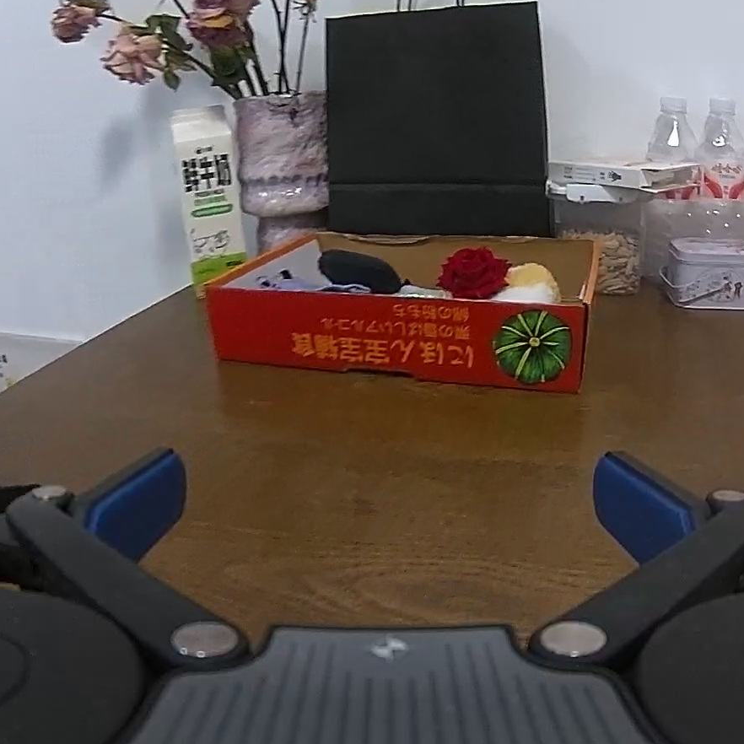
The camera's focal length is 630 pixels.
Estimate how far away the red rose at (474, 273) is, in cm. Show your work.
Actual size ≈ 5.6 cm
Endpoints: (440, 273), (506, 273)
Size in the image = 506 - 440 = 66 px
Distance = focal length * actual size / size in the image = 630 * 5.6 / 66 = 53.5 cm
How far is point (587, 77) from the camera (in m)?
0.711
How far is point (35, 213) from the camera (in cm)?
103.1
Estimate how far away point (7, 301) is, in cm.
112.7
